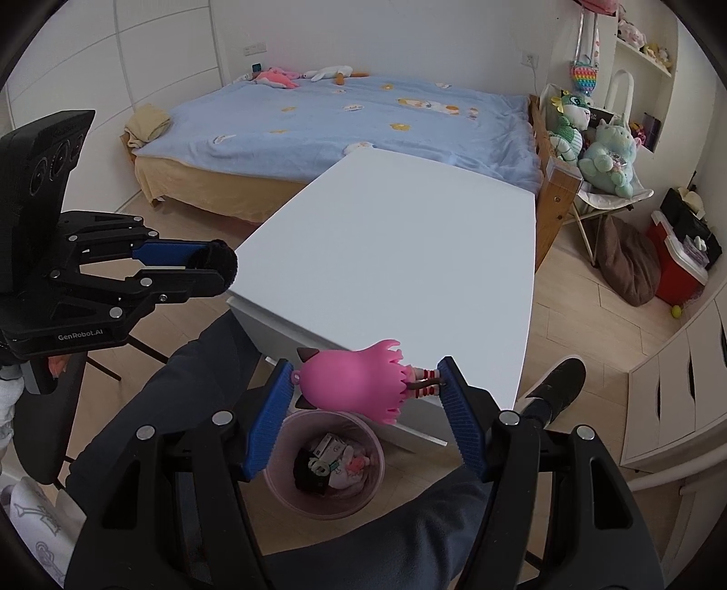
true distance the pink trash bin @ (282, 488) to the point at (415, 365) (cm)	39.0
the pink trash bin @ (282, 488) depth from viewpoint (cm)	40.3
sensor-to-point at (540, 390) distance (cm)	56.4
